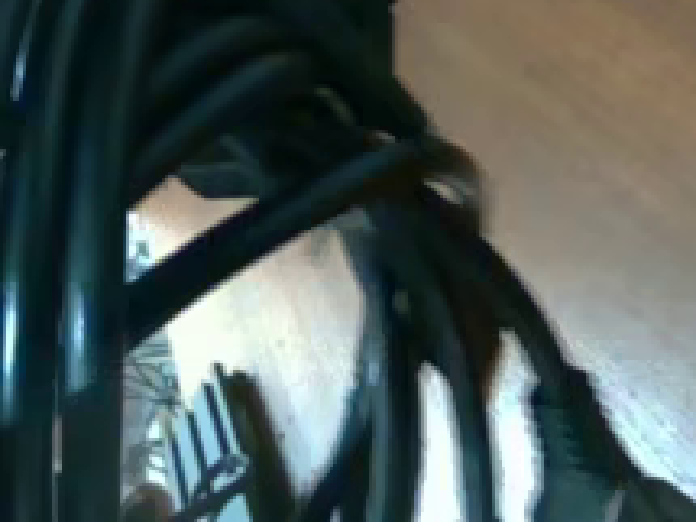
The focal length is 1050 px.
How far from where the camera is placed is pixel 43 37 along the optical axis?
4.15 inches

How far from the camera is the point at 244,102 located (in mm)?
118

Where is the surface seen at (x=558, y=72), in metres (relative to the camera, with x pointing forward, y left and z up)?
(0.449, -0.090, 0.081)

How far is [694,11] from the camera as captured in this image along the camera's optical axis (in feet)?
1.28

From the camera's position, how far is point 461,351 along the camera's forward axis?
0.16m

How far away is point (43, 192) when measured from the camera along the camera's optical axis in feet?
0.33

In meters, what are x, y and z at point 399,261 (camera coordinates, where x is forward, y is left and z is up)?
(0.154, -0.007, 0.000)

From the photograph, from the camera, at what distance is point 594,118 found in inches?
16.48

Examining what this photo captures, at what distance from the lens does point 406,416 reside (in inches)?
6.42

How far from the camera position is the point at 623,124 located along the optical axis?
40.3 cm

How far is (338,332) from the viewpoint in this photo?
52.8 cm
